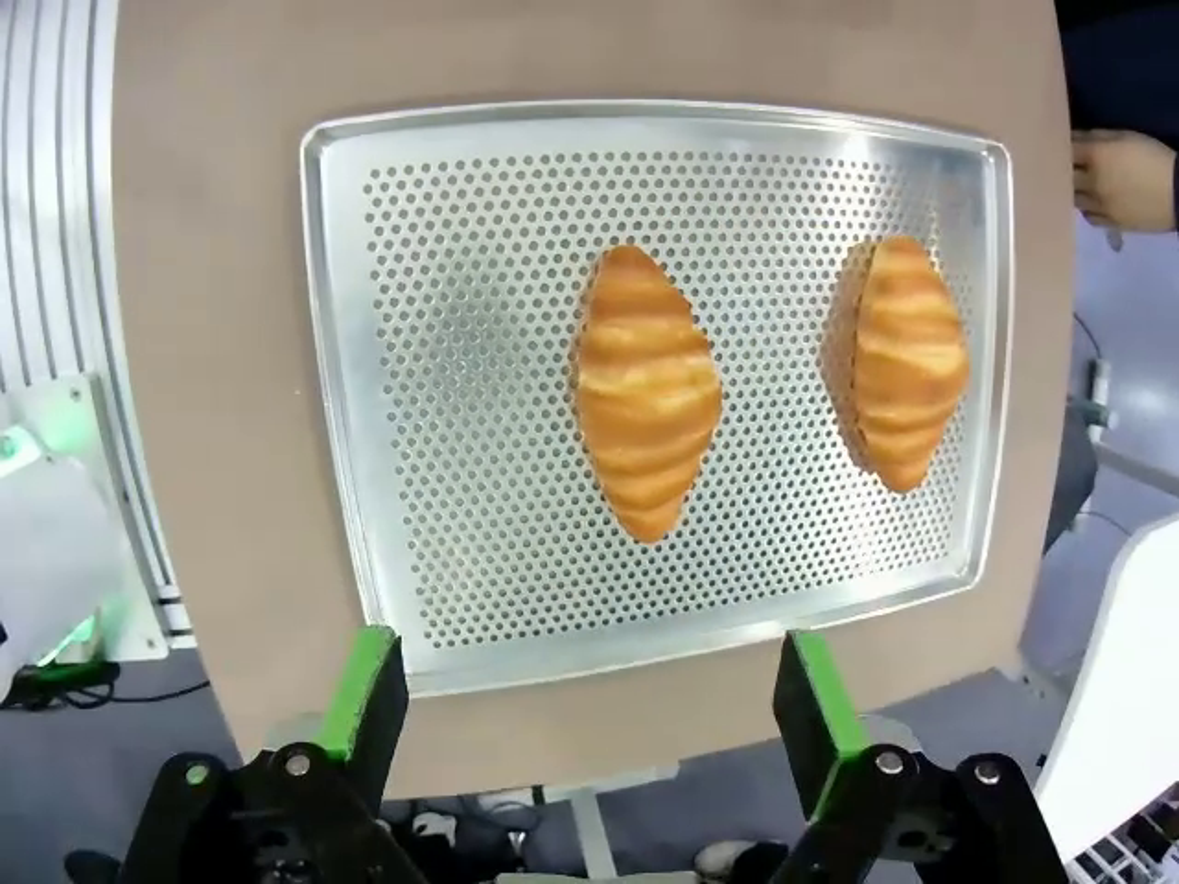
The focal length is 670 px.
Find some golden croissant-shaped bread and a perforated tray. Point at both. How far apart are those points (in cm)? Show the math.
Golden croissant-shaped bread: at (649, 382), depth ≈ 29.5 cm
Perforated tray: at (461, 221), depth ≈ 30.3 cm
Gap across the image ≈ 11.9 cm
Depth gap = 30.3 − 29.5 = 0.8 cm
Straight-line distance = √(gap across the image² + depth gap²) = √(11.9² + 0.8²) = 11.9 cm
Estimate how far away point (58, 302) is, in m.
0.38
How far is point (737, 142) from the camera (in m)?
0.31
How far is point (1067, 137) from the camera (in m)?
0.35
